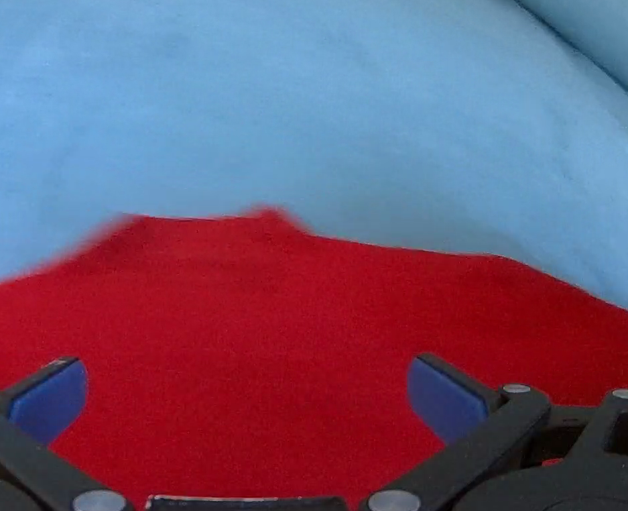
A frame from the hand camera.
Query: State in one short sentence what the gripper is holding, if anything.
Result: The gripper does not appear to be holding anything, as its fingers are open over the red cloth.
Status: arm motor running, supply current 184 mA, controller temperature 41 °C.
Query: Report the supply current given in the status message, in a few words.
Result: 184 mA
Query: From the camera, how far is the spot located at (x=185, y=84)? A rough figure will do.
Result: 0.38 m
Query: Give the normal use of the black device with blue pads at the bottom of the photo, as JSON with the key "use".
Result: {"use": "gripping and picking up objects"}
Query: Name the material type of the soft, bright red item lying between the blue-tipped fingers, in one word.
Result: Fabric
